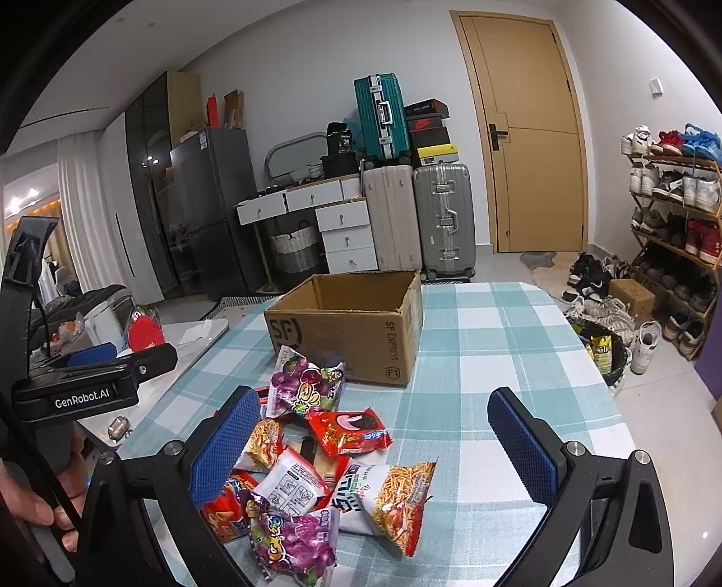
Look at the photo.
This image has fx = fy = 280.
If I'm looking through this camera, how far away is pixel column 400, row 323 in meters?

0.30 m

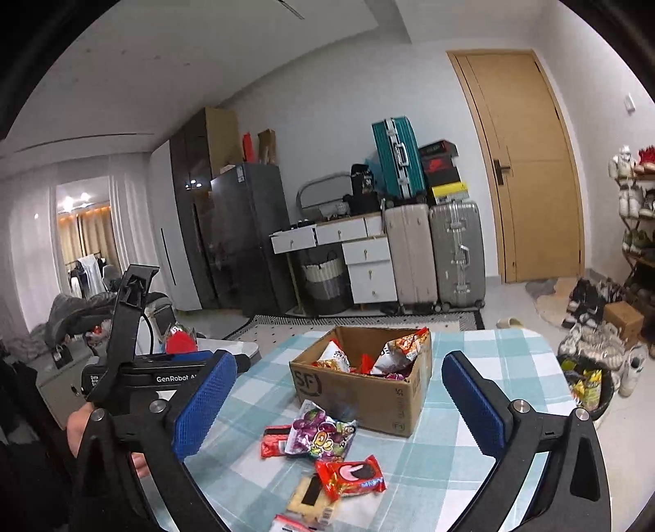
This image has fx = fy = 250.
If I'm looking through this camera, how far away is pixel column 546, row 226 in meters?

1.59 m

